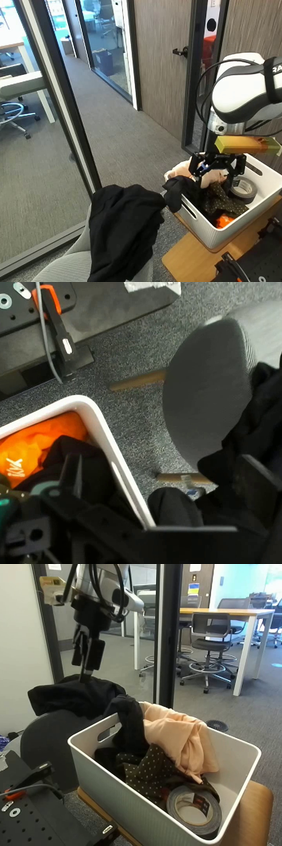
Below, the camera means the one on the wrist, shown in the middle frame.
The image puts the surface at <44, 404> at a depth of 1098 millimetres.
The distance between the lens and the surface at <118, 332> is 1181 millimetres.
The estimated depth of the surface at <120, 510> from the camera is 378 millimetres.
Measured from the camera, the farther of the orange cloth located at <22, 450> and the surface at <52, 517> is the orange cloth located at <22, 450>.
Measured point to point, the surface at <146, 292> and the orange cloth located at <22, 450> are 280 millimetres apart.
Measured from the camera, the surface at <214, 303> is 1339 millimetres away.
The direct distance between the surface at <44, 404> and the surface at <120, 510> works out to 824 millimetres.
